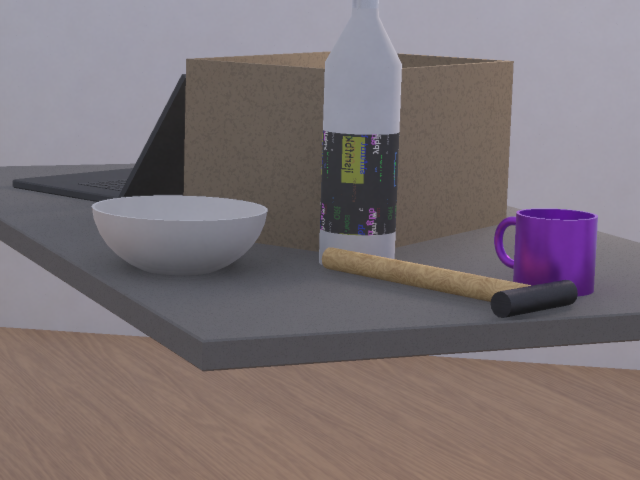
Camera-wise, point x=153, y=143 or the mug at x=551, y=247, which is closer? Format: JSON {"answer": "mug at x=551, y=247"}
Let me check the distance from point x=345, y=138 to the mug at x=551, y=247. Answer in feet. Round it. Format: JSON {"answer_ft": 1}
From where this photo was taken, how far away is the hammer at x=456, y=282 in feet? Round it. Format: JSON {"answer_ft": 6}
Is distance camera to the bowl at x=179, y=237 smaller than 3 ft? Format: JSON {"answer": false}
